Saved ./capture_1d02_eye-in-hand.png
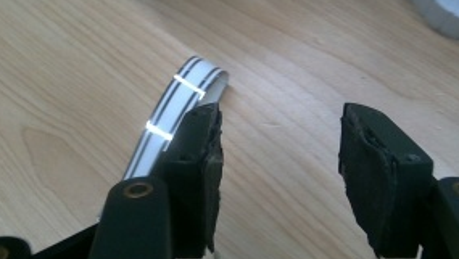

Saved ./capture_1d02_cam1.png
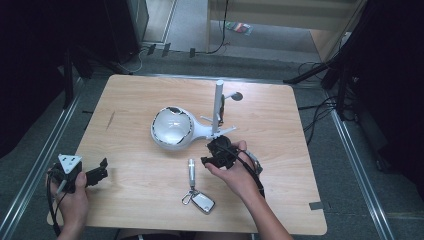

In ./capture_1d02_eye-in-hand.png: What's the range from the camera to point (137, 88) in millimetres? 181 millimetres
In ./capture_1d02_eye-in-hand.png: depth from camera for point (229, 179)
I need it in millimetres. 162 millimetres
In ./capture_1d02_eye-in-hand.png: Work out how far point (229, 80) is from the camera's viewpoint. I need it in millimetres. 172 millimetres
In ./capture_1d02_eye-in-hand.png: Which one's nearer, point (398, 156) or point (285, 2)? point (398, 156)
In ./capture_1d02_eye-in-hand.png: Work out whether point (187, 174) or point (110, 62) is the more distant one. point (110, 62)
